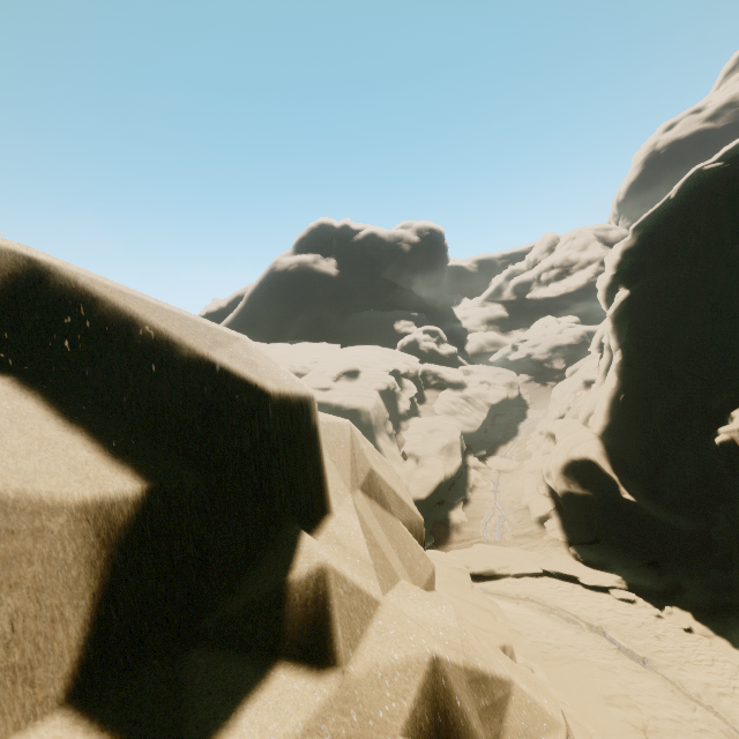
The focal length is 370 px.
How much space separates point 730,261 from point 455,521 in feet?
68.4

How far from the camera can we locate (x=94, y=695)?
75 cm

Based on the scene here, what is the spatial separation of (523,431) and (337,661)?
1643 inches

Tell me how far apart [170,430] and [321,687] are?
84cm

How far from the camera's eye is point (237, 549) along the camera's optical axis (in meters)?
1.17

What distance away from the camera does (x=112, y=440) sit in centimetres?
102

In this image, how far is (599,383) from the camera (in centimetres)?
2605

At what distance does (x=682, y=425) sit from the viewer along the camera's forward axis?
1739 centimetres

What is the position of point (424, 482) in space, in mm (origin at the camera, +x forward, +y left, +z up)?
(26906, -3994, -8198)

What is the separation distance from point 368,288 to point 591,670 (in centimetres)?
6707

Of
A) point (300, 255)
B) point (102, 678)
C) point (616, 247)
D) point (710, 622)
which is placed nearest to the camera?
point (102, 678)

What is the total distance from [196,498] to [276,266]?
7431cm

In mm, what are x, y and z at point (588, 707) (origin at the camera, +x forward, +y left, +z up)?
(10492, -6213, -9591)

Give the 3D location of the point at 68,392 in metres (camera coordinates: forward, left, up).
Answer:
(1.03, 0.84, -0.06)

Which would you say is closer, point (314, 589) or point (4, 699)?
point (4, 699)

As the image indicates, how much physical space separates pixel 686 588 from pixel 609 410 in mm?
8845

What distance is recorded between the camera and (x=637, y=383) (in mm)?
19844

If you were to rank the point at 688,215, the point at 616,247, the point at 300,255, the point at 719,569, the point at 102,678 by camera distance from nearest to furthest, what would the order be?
1. the point at 102,678
2. the point at 719,569
3. the point at 688,215
4. the point at 616,247
5. the point at 300,255

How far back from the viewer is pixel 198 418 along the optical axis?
125 cm

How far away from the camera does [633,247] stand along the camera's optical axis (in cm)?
2102

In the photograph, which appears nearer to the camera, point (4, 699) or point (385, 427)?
point (4, 699)

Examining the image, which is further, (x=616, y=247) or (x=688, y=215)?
(x=616, y=247)

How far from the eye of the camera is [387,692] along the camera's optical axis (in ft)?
3.38
